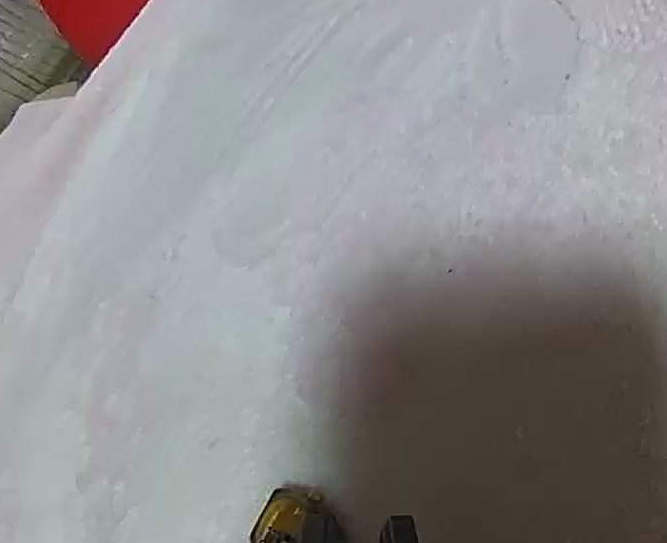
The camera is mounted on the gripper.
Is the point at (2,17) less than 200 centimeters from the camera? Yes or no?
yes
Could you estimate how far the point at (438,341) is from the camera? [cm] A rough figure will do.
16 centimeters
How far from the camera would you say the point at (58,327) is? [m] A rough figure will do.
0.37 meters
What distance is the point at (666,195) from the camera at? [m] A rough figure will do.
0.13 meters
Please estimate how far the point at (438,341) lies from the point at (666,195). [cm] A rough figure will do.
7 centimeters
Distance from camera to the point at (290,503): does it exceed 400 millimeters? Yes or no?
no
